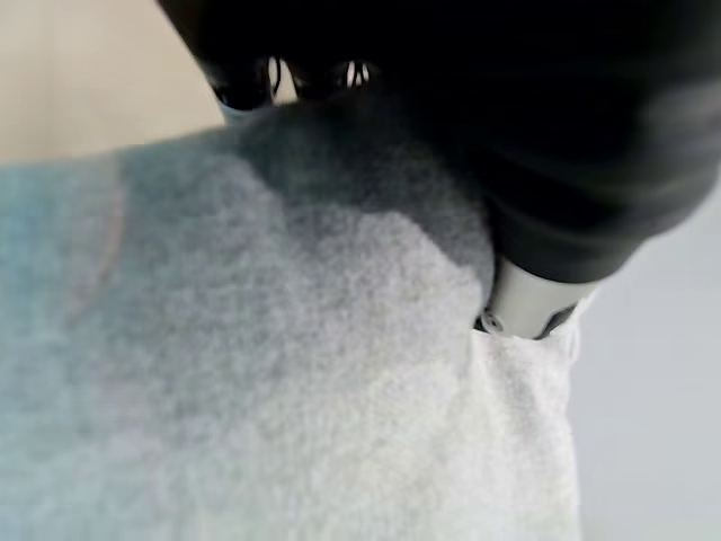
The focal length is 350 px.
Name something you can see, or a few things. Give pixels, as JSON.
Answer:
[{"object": "grey cushion", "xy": [282, 395]}]

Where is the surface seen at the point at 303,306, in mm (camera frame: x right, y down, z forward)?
(-13, 3, 71)

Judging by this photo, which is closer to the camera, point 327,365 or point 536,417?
point 327,365

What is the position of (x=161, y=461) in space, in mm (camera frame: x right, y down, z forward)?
(-37, 31, 63)

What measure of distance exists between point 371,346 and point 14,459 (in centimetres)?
6.4

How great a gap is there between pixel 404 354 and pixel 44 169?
0.09m

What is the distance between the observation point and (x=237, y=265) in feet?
0.23

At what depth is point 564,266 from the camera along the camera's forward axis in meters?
0.07

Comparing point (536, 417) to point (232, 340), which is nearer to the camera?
point (232, 340)

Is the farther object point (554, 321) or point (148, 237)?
point (554, 321)

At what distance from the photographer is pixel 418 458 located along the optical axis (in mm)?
80

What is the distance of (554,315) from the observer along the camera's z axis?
9.2cm

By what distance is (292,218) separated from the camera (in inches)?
2.93

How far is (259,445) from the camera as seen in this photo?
6.7 cm

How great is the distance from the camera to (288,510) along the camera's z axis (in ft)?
0.22

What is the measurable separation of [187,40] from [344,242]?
58 millimetres

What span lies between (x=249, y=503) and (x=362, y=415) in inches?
1.02

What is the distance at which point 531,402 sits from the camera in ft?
0.36
